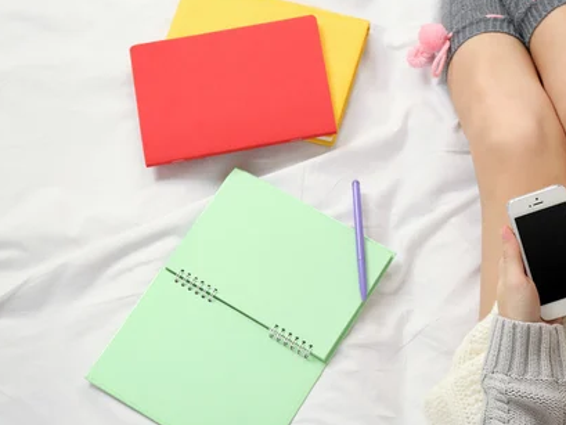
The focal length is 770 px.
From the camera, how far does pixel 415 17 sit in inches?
37.9

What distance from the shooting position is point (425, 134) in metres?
0.91

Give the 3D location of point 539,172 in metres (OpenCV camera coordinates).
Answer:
(0.27, -0.04, 0.80)

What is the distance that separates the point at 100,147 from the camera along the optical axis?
0.93 metres

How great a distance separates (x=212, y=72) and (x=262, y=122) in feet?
0.30

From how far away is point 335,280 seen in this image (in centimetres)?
85

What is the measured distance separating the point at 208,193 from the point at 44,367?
262 millimetres

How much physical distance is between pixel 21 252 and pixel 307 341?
34cm

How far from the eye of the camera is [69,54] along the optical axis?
963 millimetres

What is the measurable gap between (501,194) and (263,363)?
31 cm

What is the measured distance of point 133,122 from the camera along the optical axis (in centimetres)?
94

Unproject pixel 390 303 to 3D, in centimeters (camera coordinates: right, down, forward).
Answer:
(12, 10, 85)

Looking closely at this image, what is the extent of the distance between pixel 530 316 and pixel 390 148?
28cm

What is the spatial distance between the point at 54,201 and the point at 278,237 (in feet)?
0.87

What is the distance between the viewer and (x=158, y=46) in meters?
0.94

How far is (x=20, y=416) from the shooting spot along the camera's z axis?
84cm

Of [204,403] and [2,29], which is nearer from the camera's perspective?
[204,403]

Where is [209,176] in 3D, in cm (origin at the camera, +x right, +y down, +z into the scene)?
(-9, -4, 92)

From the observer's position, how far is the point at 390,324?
0.84 metres
